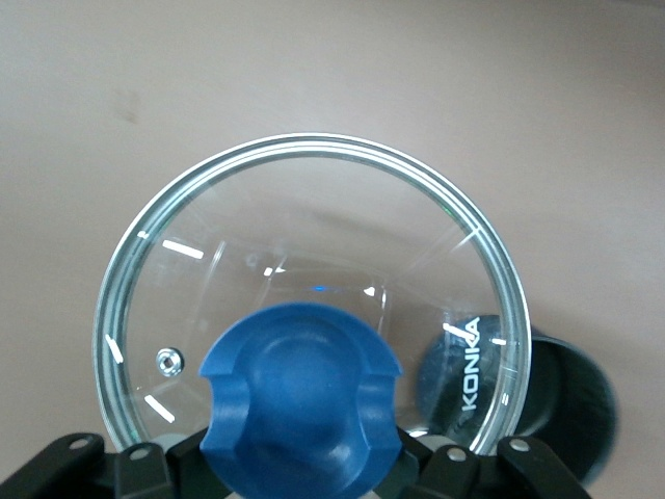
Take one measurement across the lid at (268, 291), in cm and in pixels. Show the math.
Real span ≈ 17.1 cm
Edges: (100, 289), (521, 295)
Apparent span = √((521 − 100)² + (295 − 289)²) = 421 px
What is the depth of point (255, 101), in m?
0.39
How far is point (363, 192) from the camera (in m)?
0.39
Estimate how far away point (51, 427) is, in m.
0.44
